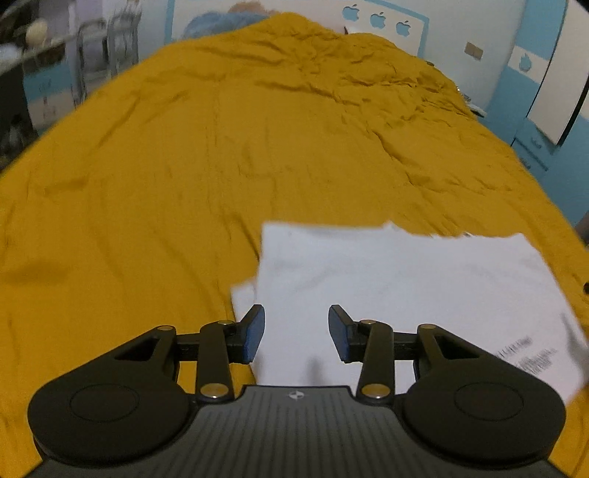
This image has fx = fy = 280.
What distance separates the mustard bedspread at column 183, row 165 from the camera? (Unit: m) Answer in a sentence. -> I'd say 0.390m.
